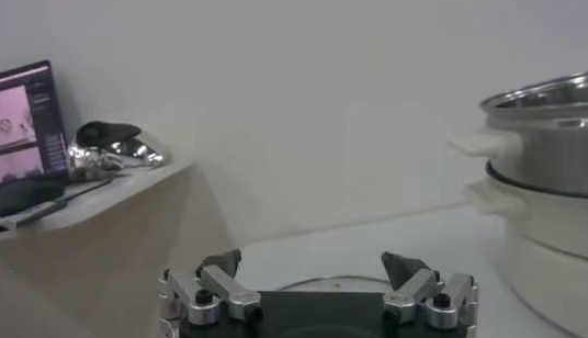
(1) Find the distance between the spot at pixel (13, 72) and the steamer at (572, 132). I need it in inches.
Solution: approx 39.3 in
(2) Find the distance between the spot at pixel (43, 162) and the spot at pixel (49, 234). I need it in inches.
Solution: approx 7.6 in
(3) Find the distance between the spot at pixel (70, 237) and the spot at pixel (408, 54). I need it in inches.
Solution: approx 33.4 in
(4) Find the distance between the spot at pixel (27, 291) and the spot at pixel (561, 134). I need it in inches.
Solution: approx 44.0 in
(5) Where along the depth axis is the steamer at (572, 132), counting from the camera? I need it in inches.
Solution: About 10.6 in from the camera.
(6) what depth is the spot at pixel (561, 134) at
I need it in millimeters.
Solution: Looks like 278 mm.
